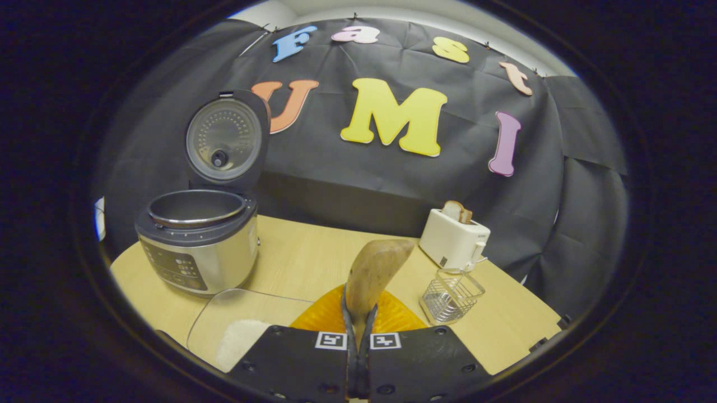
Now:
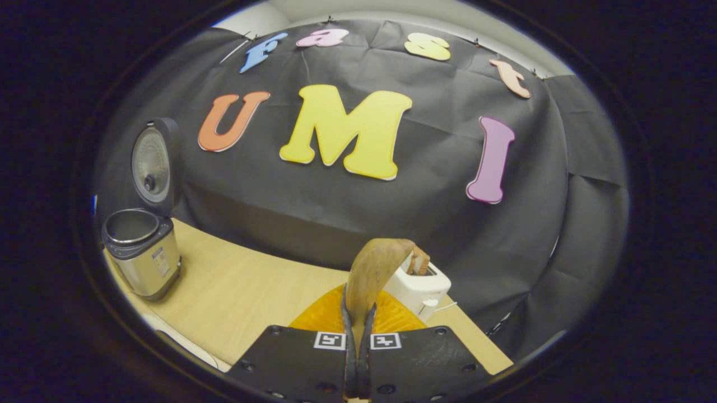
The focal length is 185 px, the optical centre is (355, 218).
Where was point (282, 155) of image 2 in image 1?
[343, 136]
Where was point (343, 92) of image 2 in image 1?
[392, 86]
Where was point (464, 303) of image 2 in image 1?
[492, 259]
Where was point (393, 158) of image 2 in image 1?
[437, 140]
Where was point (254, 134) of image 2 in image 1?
[310, 116]
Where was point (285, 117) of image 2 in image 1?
[341, 104]
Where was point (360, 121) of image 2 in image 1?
[410, 111]
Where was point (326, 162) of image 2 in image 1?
[384, 142]
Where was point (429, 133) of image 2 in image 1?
[460, 122]
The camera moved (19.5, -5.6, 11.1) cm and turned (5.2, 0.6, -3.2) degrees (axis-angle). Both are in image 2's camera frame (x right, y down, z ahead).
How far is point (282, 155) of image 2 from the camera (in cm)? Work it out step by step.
Match in image 1: (343, 136)
Lens distortion: too large to triangulate
Depth by eye ≈ 50.9 cm
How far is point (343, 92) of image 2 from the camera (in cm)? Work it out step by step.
Match in image 1: (392, 86)
Lens distortion: too large to triangulate
Depth by eye ≈ 46.0 cm
